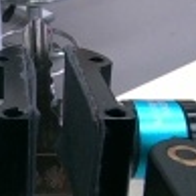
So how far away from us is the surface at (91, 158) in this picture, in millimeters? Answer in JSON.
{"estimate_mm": 84}
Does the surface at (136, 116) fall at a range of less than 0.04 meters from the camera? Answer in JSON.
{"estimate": false}
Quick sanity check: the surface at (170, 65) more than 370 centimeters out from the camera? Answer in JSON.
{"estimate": false}
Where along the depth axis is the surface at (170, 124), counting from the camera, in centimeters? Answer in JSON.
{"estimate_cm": 8.6}
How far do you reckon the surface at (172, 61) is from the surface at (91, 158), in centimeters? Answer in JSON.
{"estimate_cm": 174.0}
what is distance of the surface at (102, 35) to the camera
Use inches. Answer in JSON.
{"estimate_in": 75.4}
